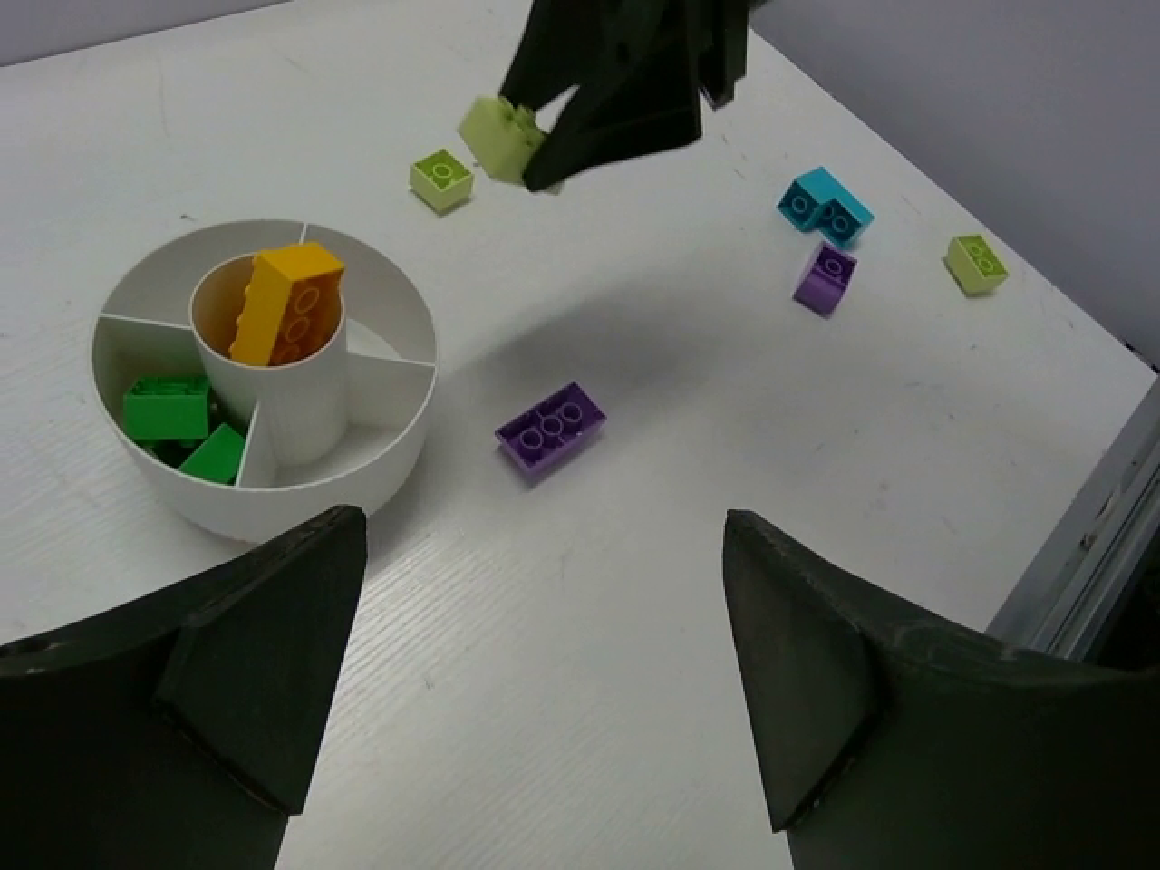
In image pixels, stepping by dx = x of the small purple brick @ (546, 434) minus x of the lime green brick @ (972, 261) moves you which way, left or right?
Left

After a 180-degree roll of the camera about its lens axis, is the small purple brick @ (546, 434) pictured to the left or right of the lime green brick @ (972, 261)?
Right

